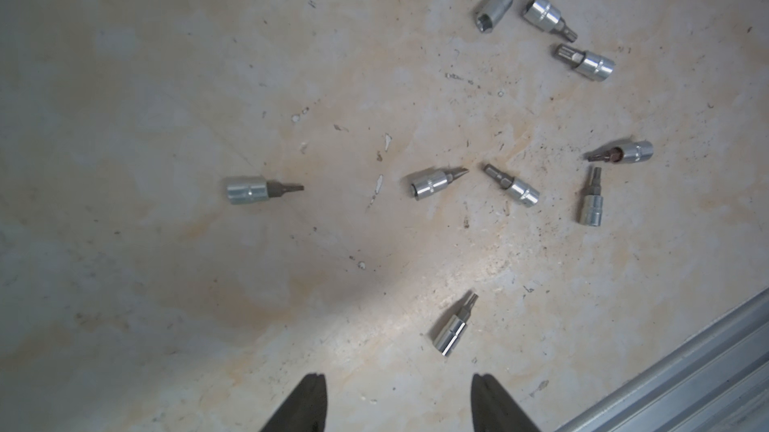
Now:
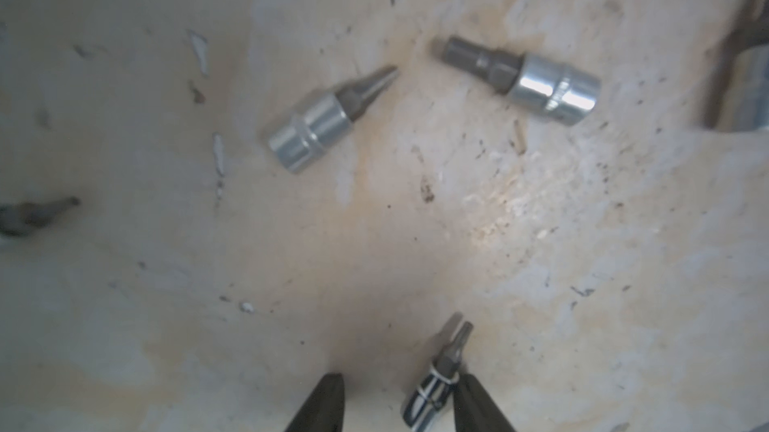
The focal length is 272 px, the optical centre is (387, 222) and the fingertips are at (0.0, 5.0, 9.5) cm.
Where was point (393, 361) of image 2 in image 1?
[430, 315]
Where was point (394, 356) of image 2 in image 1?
[432, 311]
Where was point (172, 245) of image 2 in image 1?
[336, 222]
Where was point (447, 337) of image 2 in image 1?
[462, 303]
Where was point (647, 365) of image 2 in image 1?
[557, 341]
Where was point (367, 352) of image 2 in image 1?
[418, 306]
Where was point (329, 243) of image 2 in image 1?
[416, 238]
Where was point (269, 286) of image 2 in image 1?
[378, 255]
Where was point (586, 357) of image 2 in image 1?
[528, 330]
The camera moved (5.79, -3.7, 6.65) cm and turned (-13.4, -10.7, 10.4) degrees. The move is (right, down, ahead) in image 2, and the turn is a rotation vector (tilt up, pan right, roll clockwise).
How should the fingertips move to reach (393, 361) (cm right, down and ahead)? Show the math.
In image 1: (430, 315)
Lens distortion: small
Corrected for the turn = (430, 315) rotated by (13.4, 10.7, -10.4) degrees = (492, 237)
Shift in y = 237 - 361 = -124 px
Pixels from centre = 237 - 222 = 15 px
Depth = (focal length · move down - pixels from centre · move ahead) / shift = (272 · (-3.7) - 15 · 6.65) / (-124) = (-1006.4 - 99.75) / (-124) = -1106.15 / (-124) = 8.9 cm
Right of the camera ≈ 0.2 cm
Down from the camera ≈ 4.3 cm
From the fingertips = (right, down, depth) - fingertips = (0.2, 4.3, 8.9) - (0.0, 5.0, 9.5) = (0.2, -0.7, -0.6) cm
Between the fingers? yes
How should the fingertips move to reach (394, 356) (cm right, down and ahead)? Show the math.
In image 1: (432, 311)
Lens distortion: small
Corrected for the turn = (432, 311) rotated by (13.4, 10.7, -10.4) degrees = (493, 233)
Shift in y = 233 - 356 = -123 px
Pixels from centre = 233 - 222 = 11 px
Depth = (focal length · move down - pixels from centre · move ahead) / shift = (272 · (-3.7) - 11 · 6.65) / (-123) = (-1006.4 - 73.15) / (-123) = -1079.55 / (-123) = 8.8 cm
Right of the camera ≈ 0.2 cm
Down from the camera ≈ 4.0 cm
From the fingertips = (right, down, depth) - fingertips = (0.2, 4.0, 8.8) - (0.0, 5.0, 9.5) = (0.2, -1.0, -0.7) cm
Between the fingers? maybe
